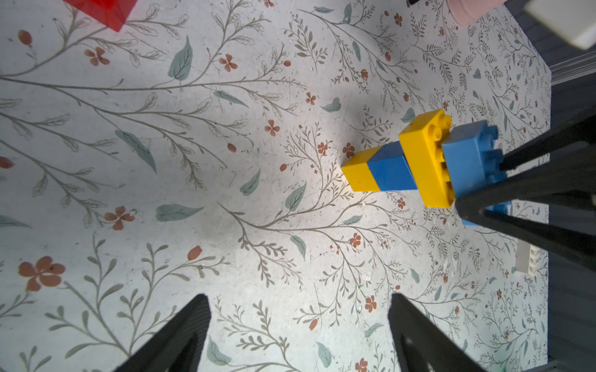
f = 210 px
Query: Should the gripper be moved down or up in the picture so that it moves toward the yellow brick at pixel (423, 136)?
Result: up
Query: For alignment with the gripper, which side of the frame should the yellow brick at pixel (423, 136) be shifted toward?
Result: left
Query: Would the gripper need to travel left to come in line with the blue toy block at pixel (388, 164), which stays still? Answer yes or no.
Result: no
